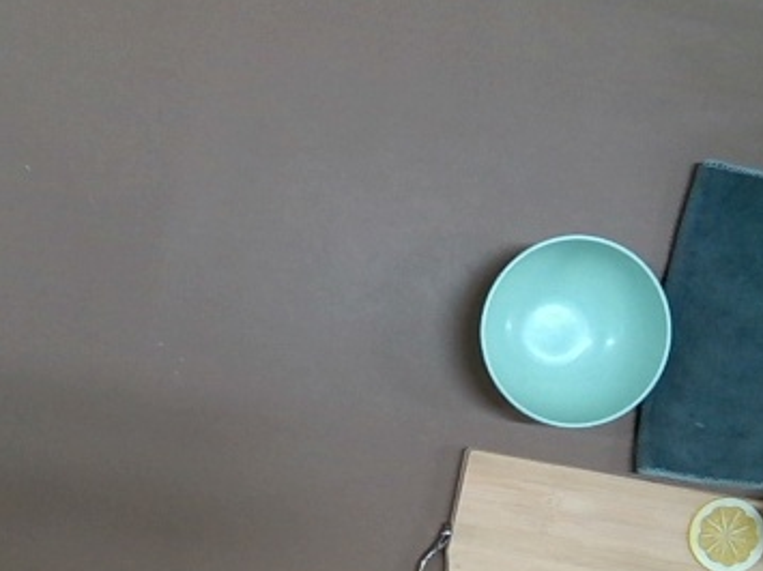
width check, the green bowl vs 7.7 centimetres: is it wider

yes

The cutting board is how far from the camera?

The cutting board has a depth from the camera of 62.4 centimetres.

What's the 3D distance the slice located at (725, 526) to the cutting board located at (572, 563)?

As the crow flies, the slice located at (725, 526) to the cutting board located at (572, 563) is 11.8 centimetres.

